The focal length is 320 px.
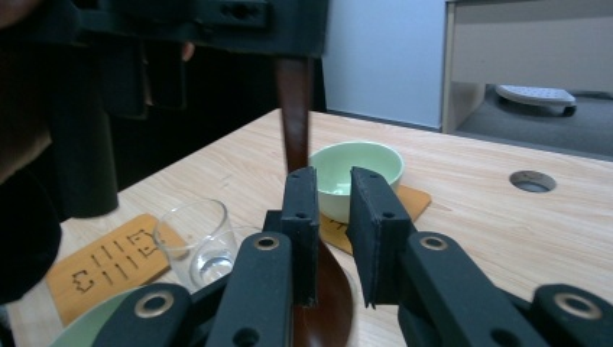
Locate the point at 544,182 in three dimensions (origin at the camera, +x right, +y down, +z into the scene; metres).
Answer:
(0.302, 0.012, 0.393)

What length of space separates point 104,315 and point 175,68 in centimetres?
19.9

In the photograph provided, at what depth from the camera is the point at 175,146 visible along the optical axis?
5.280 feet

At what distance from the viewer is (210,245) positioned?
28.5 centimetres

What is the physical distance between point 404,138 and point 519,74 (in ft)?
3.594

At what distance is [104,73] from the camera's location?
0.129 m

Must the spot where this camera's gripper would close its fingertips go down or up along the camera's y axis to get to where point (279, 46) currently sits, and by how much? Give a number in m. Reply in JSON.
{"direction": "up", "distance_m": 0.053}

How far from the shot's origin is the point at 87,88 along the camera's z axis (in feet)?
0.525

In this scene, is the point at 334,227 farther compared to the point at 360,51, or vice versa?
the point at 360,51

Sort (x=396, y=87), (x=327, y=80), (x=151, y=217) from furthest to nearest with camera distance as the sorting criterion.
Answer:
1. (x=327, y=80)
2. (x=396, y=87)
3. (x=151, y=217)

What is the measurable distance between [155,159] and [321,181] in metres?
1.372

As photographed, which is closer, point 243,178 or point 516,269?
point 516,269

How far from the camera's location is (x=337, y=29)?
1716mm

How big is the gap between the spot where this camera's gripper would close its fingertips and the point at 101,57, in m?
0.106

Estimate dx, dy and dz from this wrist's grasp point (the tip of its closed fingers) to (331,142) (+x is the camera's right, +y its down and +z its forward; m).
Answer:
(0.040, -0.064, 0.471)

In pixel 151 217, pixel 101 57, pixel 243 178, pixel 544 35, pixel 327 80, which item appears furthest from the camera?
pixel 327 80

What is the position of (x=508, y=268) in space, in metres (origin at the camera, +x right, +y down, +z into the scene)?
(0.195, 0.091, 0.299)

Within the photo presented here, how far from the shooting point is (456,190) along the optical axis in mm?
409

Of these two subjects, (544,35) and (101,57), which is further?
(544,35)

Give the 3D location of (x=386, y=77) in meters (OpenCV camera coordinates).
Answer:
(0.436, -0.515, 1.681)

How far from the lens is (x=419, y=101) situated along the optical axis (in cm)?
163.7

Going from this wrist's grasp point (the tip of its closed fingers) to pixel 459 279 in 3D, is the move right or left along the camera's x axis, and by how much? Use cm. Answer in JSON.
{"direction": "right", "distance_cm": 1.8}

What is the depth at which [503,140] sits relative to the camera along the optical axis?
1.557m

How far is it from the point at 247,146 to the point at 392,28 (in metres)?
1.227

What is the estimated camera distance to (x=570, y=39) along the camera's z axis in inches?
44.74

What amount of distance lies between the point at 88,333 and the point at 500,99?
227.8 cm

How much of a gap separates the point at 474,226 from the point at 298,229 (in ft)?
1.116
